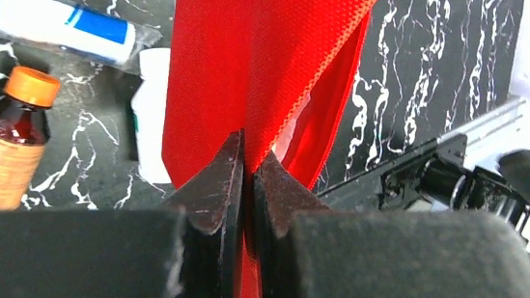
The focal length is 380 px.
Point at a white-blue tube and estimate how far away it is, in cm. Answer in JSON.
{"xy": [63, 26], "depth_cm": 23.3}
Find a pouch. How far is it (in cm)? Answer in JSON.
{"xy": [280, 5], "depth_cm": 9.7}
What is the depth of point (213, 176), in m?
0.099
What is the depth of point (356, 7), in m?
0.087
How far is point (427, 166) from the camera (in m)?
0.558
